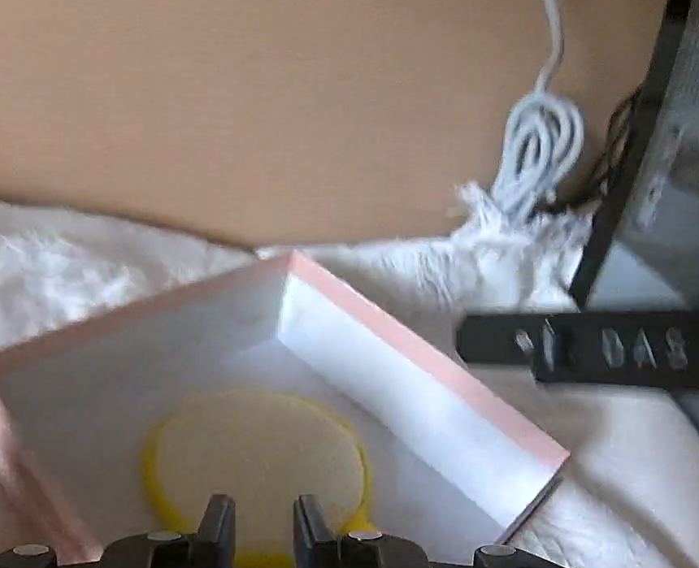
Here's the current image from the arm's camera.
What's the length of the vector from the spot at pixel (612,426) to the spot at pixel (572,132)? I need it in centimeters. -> The distance is about 19.4 cm.
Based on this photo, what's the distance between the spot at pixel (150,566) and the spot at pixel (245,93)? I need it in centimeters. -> Approximately 30.0 cm.
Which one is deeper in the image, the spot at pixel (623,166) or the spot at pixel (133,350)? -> The farther one is the spot at pixel (623,166).
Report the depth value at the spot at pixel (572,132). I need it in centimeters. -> 38.3 cm or so.
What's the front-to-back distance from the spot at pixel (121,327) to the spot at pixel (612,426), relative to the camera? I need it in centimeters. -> Just about 10.1 cm.
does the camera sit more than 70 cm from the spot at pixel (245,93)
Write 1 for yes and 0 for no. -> 0
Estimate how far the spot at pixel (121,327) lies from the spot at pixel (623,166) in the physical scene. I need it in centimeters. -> I get 34.2 cm.
